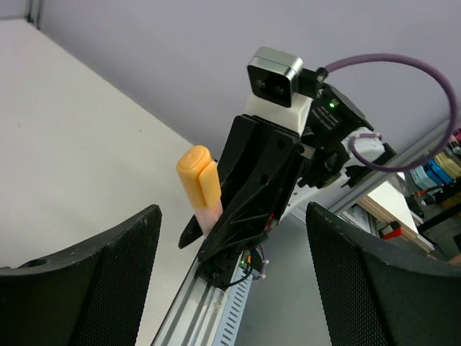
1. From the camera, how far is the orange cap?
0.159 metres
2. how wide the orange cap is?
0.023 metres
